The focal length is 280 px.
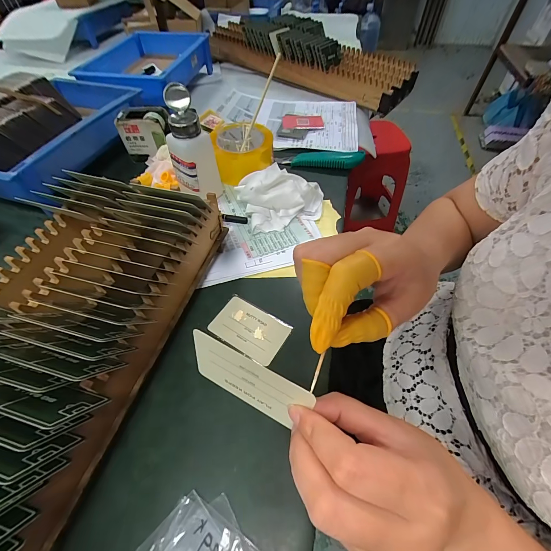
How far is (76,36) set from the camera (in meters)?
0.857

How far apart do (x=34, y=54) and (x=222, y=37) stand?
1.918ft

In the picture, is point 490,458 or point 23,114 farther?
point 23,114

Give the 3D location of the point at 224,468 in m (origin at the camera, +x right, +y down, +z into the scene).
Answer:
(-0.045, 0.169, 0.246)

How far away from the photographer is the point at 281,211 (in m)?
0.427

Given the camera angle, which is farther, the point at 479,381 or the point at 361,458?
the point at 479,381

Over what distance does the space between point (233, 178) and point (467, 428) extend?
0.470m

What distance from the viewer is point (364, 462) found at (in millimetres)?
124

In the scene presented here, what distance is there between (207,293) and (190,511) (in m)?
0.212

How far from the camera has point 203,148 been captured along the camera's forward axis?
15.14 inches

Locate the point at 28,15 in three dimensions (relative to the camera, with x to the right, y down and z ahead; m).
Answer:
(-0.699, -0.736, 0.795)

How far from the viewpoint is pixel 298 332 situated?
0.320 metres

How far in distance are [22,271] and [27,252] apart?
0.82 inches

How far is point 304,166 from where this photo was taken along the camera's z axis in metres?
0.513

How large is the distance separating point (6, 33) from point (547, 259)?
1.328 metres

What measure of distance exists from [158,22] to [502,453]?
123.5 centimetres

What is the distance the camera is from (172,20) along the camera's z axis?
2.737ft

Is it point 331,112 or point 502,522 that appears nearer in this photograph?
point 502,522

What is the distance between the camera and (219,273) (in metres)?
0.367

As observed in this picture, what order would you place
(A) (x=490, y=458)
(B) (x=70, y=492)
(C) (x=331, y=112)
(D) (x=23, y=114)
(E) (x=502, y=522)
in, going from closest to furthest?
(E) (x=502, y=522) < (B) (x=70, y=492) < (A) (x=490, y=458) < (D) (x=23, y=114) < (C) (x=331, y=112)

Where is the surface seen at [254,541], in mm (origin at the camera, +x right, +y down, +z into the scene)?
(-16, 205, 217)

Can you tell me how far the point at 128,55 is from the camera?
745 mm

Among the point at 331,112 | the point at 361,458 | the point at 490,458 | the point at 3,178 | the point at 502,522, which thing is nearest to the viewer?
the point at 361,458
